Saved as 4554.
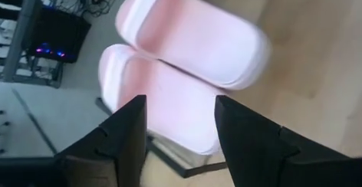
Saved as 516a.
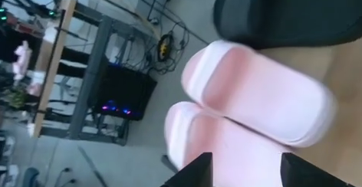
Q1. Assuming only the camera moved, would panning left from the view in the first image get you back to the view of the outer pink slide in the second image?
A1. yes

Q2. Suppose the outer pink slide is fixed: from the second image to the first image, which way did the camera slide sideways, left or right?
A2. right

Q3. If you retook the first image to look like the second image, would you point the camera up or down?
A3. up

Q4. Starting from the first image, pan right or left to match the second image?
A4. left

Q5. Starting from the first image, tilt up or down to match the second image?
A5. up

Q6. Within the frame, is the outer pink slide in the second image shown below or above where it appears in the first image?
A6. below

